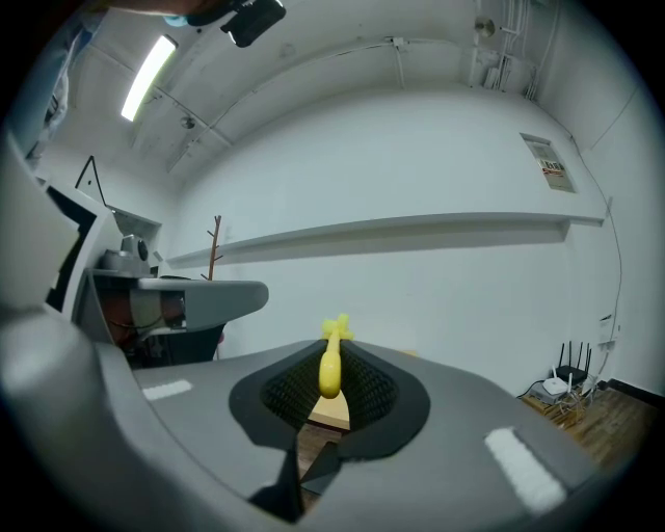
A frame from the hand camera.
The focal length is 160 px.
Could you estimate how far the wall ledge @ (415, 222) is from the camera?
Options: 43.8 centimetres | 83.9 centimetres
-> 83.9 centimetres
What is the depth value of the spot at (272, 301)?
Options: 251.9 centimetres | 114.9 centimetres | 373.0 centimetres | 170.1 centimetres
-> 114.9 centimetres
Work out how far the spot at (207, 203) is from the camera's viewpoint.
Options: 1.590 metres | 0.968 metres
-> 1.590 metres
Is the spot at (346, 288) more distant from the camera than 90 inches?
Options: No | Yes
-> No
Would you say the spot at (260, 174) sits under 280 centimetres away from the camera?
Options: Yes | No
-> Yes
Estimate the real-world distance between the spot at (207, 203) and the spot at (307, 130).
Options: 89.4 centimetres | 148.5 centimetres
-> 148.5 centimetres
